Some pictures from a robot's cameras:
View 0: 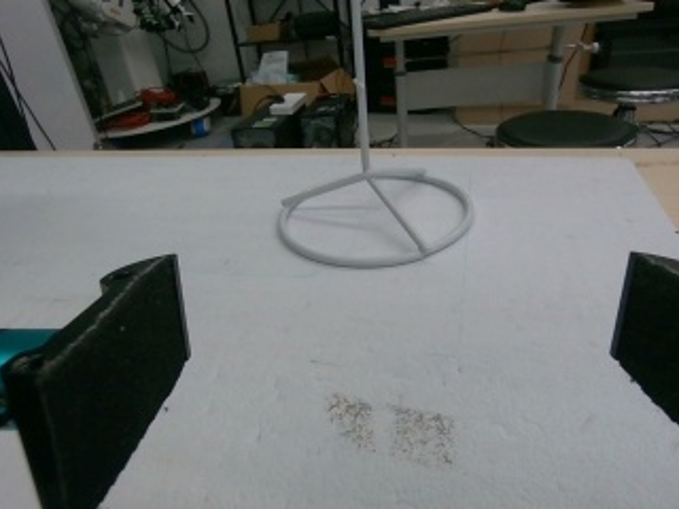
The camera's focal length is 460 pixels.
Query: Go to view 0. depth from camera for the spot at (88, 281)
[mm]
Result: 300 mm
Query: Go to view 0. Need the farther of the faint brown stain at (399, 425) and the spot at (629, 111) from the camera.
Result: the spot at (629, 111)
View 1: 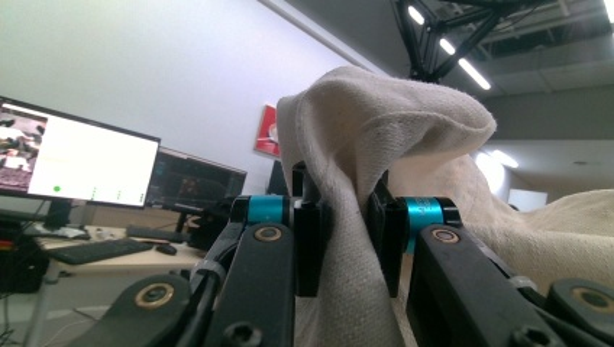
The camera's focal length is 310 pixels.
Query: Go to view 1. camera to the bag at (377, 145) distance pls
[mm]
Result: 100 mm
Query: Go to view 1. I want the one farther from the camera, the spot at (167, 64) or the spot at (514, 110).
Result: the spot at (514, 110)
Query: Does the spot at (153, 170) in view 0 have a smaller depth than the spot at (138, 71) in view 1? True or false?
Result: true
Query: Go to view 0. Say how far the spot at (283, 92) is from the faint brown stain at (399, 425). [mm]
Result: 2445 mm
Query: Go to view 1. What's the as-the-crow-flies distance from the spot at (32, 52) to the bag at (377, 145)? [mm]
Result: 2948 mm
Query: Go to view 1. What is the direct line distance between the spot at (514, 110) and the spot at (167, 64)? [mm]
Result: 5349 mm
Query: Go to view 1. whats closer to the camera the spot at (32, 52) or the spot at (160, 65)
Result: the spot at (32, 52)
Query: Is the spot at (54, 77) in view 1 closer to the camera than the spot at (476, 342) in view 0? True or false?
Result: false
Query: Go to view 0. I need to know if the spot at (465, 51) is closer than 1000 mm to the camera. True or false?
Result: false
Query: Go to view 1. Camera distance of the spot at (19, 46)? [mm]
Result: 2133 mm
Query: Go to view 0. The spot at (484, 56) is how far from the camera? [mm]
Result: 2351 mm
